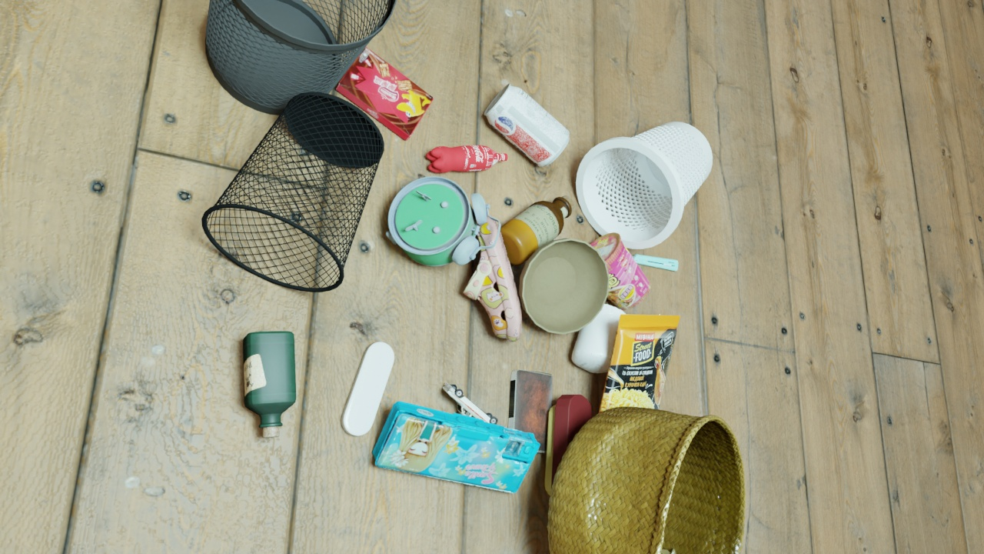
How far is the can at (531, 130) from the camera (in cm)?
118.8
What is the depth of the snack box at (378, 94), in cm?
110.4
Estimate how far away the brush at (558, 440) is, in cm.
108.8
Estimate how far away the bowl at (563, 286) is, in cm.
112.2
